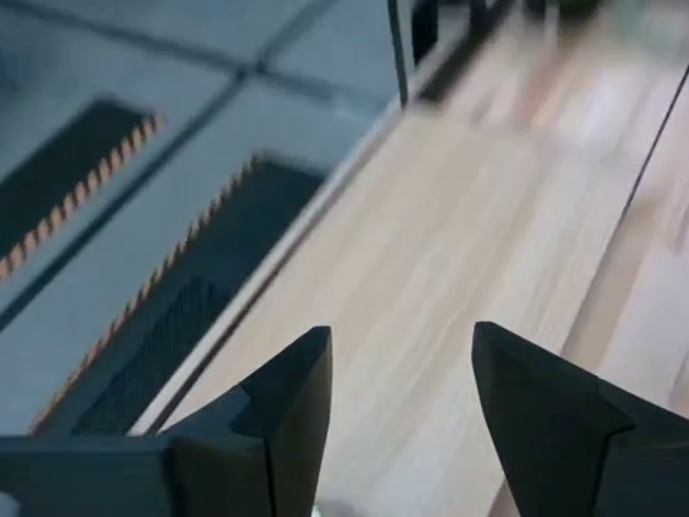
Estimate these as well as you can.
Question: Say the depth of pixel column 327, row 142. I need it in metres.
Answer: It's roughly 1.83 m from the lens.

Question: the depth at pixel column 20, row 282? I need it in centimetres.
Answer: Maybe 174 cm.

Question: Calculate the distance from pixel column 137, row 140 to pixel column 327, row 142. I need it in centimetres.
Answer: Roughly 90 cm.

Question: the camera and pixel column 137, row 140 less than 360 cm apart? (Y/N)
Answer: Y

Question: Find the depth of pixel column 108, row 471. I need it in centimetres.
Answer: Estimated at 4 cm.

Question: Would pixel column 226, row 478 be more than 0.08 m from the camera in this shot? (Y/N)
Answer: N

